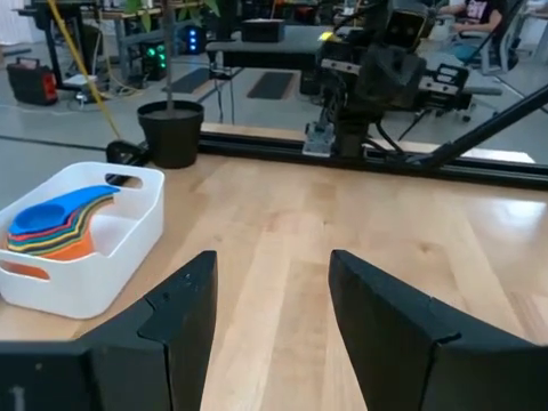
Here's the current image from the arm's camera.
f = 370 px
Horizontal alignment with the basket @ (83, 283) requires moving which way, left or right? left
Please tell me how far I should go up or down in the gripper's frame to center on the basket @ (83, 283). [cm] 12.8 down
Suppose you drive the end effector forward by 30 centimeters. Would you still come up short of the basket @ (83, 283)? Answer yes or no. No
